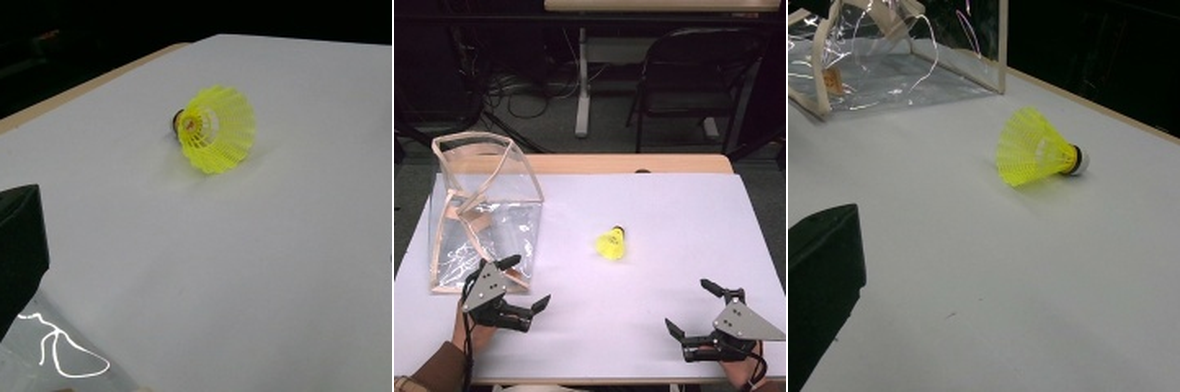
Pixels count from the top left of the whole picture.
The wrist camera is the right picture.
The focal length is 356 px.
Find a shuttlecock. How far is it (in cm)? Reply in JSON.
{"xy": [1035, 150], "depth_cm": 28.5}
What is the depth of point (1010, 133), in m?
0.29
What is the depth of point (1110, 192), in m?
0.32
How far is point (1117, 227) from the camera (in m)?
0.28
